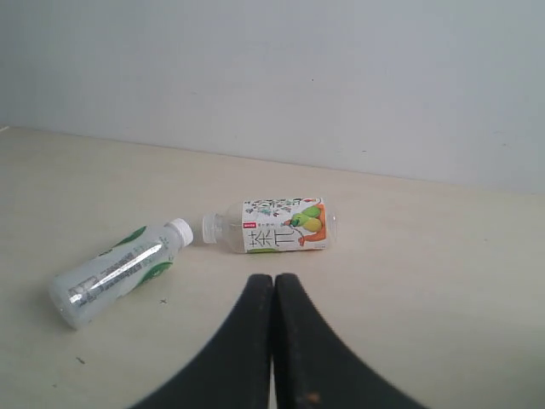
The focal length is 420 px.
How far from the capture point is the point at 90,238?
634 mm

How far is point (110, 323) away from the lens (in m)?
0.491

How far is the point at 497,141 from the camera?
0.663 metres

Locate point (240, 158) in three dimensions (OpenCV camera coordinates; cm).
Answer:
(-6.2, -6.0, 84.7)

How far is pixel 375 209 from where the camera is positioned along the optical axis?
673 millimetres

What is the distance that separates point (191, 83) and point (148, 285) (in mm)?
413

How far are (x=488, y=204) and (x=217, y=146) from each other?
504mm

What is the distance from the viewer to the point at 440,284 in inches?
20.68

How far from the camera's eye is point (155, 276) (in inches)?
20.38

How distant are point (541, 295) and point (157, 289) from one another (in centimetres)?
46.7

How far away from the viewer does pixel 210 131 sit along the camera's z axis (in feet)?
2.771

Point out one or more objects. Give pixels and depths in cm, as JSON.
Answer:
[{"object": "squarish bottle", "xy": [277, 225], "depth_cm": 55.6}, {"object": "white bottle", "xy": [115, 273], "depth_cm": 47.5}]

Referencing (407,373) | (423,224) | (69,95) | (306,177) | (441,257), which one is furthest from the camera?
(69,95)

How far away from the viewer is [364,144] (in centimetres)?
74.5

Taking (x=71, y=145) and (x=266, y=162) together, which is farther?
(x=71, y=145)

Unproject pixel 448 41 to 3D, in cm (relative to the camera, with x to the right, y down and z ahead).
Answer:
(25.4, -21.1, 60.9)

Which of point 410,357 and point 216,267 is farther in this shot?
point 216,267
